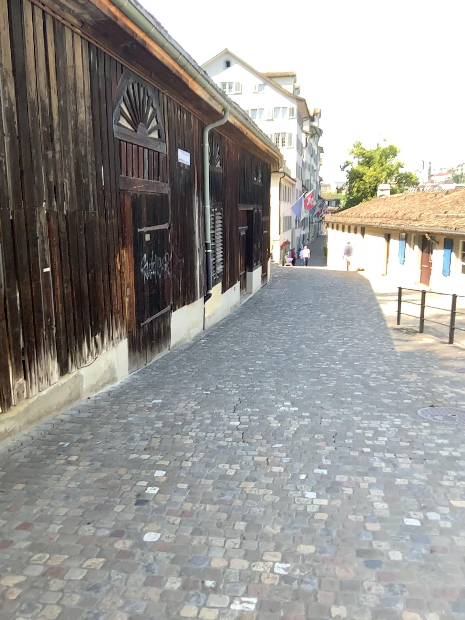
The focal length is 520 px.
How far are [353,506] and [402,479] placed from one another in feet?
2.04

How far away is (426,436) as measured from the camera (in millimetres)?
4715

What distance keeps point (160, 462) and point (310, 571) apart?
177cm

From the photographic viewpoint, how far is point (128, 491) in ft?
11.6

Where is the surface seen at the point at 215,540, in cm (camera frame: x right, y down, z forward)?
(-10, 131, 291)

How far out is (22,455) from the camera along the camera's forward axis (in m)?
4.19

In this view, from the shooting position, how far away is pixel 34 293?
15.8ft

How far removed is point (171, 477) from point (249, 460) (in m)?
0.68

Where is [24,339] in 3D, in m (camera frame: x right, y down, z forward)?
(-1.91, 0.28, 4.70)

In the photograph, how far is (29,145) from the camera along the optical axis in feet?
15.5

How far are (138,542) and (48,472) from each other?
1306 millimetres

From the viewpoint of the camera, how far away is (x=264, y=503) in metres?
3.38

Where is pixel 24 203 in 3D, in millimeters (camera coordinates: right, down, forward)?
(-1884, -943, 4641)

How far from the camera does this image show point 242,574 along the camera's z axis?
258 centimetres

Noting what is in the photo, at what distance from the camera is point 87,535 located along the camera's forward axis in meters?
2.94

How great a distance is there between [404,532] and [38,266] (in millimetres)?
3800

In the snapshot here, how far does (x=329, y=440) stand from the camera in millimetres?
4570
